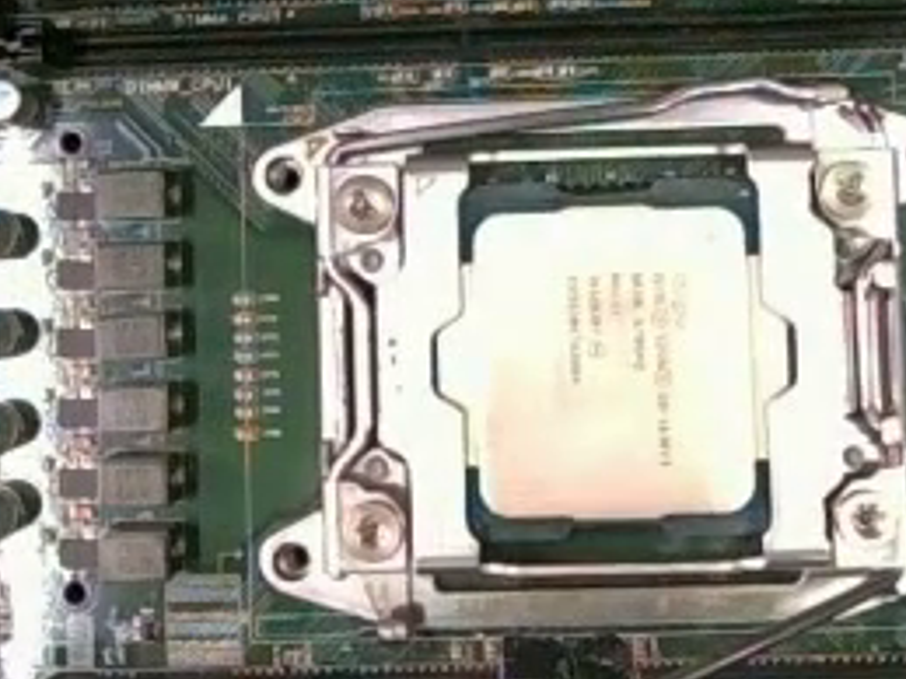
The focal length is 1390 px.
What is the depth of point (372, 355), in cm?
19.8
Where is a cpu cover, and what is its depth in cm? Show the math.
Position in the image: (362, 348)
Edges: (322, 365), (902, 351)
Apparent size = √((902 - 322)² + (365 - 351)²) = 580 px
True size ≈ 8.2 cm
Distance = focal length × true size / apparent size = 1390 × 8.2 / 580 = 19.7 cm
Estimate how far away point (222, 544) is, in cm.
20.2
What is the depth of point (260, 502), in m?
0.202
